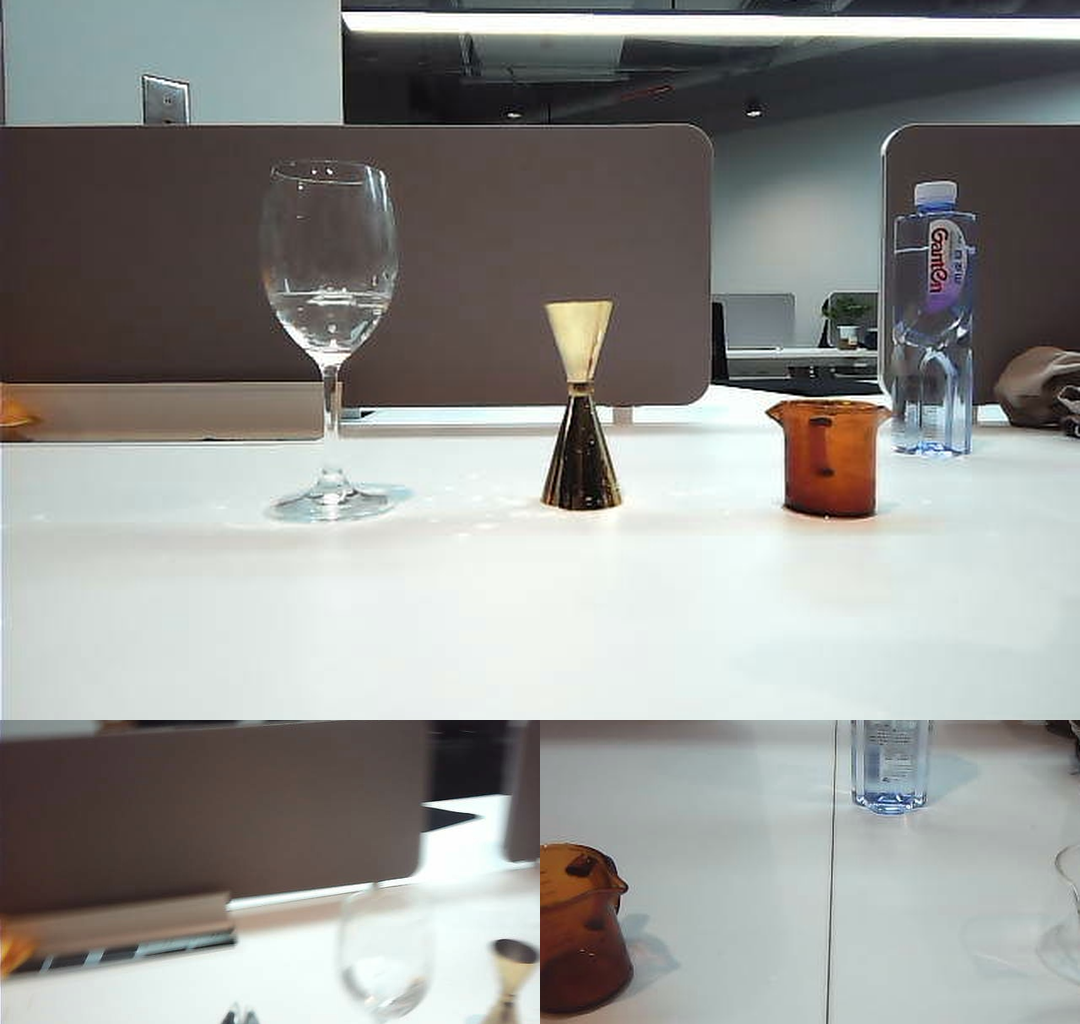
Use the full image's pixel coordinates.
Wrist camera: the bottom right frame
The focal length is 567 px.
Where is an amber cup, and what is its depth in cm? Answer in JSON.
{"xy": [556, 927], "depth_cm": 24.2}
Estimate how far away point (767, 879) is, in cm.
37.0
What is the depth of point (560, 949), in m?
0.25
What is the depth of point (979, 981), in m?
0.30
